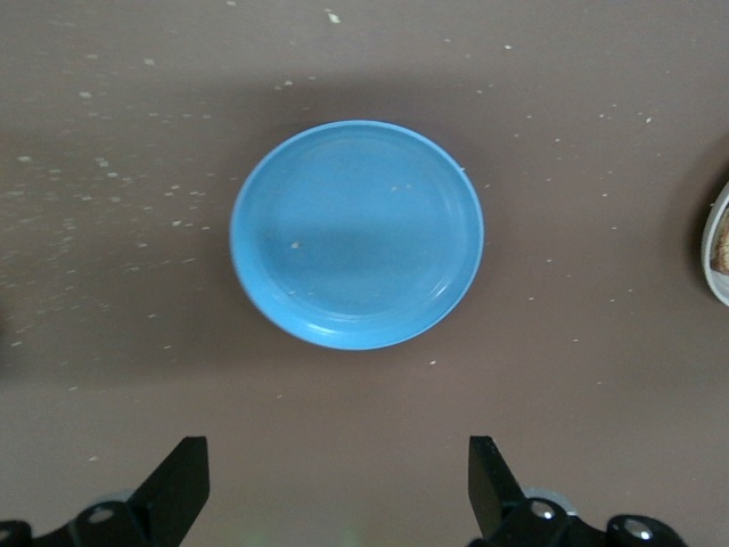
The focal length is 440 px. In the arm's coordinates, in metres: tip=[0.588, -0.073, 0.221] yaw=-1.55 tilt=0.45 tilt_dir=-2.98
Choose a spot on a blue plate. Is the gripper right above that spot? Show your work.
Blue plate: at (355, 234)
Where the gripper would land: (335, 215)
Gap right in the picture ≈ 0.016 m
Gap up in the picture ≈ -0.017 m
Picture right, in the arm's axes = (cos(yaw), sin(yaw)) = (cos(-1.55), sin(-1.55)) = (0.021, -1.000)
Picture up, in the arm's axes = (-sin(yaw), cos(yaw)) = (1.000, 0.021)
Move = gap right * picture right + gap up * picture up = 0.016 * (0.021, -1.000) + (-0.017) * (1.000, 0.021) = (-0.017, -0.016) m
Goal = tip + move = (0.588, -0.073) + (-0.017, -0.016) = (0.571, -0.089) m
Distance to move = sqrt((-0.017)^2 + (-0.016)^2) = 0.023 m
Lined up (within 0.02 m)? 0.023 >= 0.02, so no
